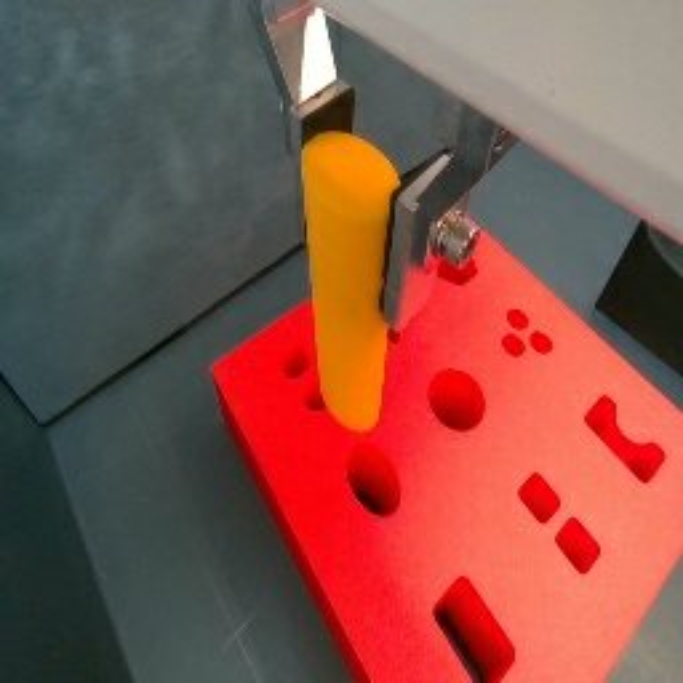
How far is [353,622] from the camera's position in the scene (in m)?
0.20

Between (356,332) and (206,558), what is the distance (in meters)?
0.18

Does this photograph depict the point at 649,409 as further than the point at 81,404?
No

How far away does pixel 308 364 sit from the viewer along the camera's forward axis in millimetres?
285

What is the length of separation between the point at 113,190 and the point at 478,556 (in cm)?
31.5

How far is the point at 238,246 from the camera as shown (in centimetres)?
36.8

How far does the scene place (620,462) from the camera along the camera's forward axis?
243 mm

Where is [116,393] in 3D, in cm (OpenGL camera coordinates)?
(-16.8, -2.8, -32.0)

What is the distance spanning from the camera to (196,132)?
34.6 cm

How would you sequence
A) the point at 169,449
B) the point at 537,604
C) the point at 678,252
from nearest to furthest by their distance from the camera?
the point at 537,604
the point at 169,449
the point at 678,252

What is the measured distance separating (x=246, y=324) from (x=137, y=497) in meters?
0.13

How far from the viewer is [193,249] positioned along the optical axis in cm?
34.9

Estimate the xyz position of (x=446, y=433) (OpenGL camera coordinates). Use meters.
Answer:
(0.068, -0.040, -0.251)

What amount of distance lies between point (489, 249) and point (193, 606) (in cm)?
28.4

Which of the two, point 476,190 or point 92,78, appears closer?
point 92,78

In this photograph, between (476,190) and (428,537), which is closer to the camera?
(428,537)

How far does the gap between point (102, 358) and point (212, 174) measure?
143 mm

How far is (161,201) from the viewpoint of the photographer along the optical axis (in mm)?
335

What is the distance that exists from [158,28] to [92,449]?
0.25 m

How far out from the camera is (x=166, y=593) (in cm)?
25.1

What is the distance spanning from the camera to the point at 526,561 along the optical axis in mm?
216

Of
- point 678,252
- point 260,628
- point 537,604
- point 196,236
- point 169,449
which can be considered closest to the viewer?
point 537,604

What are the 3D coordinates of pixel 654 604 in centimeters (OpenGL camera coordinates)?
(19.6, -11.9, -25.3)
